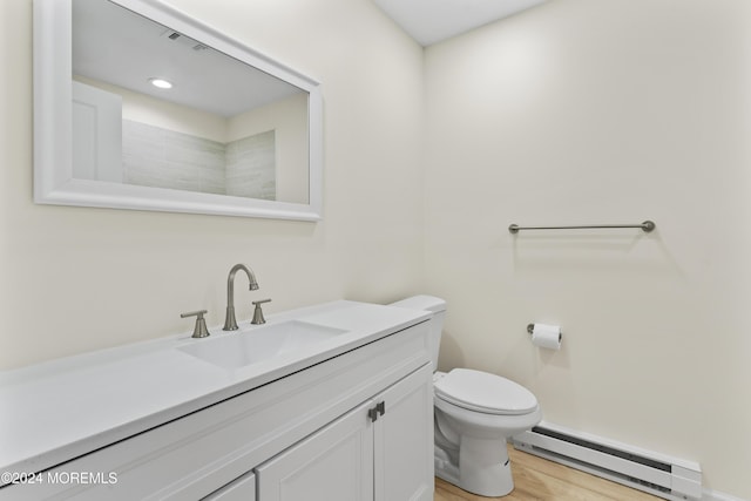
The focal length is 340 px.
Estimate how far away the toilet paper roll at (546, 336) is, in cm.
179.0
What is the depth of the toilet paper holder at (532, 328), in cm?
189.2
